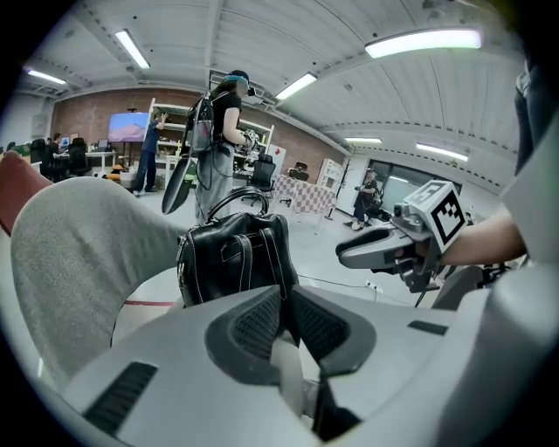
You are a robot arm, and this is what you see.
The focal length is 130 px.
Where along the depth axis is pixel x=228, y=146, counting from the camera?
[1] 1.71 m
[2] 1.20 m
[3] 0.84 m
Answer: [3]
Where along the depth axis is pixel x=303, y=126, counting from the camera?
[1] 7.33 m
[2] 3.56 m
Answer: [2]
Where along the depth axis is pixel x=310, y=221, counting from the camera?
[1] 2.95 m
[2] 1.97 m
Answer: [1]
Where along the depth axis is pixel x=340, y=144, counting from the camera?
[1] 0.92 m
[2] 1.99 m
[3] 4.31 m
[4] 9.34 m
Answer: [3]
